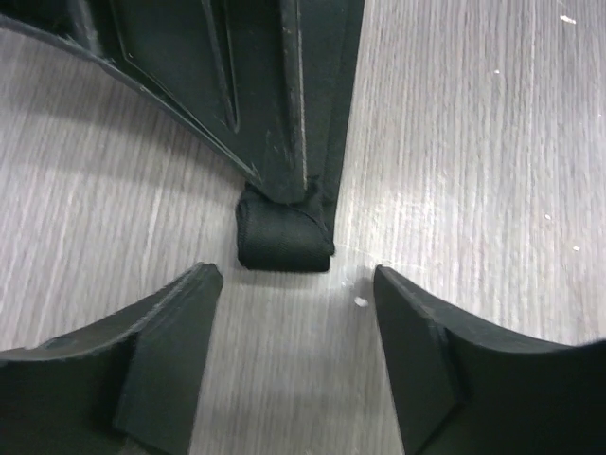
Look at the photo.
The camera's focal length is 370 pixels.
Find the real distance, not the image one, between pixel (143,131) and pixel (461,410). No need to be exact.
~6 in.
Between pixel (419,96) and pixel (402,427), what's the distance? No need to be exact.
~6 in.
Between pixel (461,410) and pixel (419,96), how much farther out is the latter? No need to be exact.
~4 in.
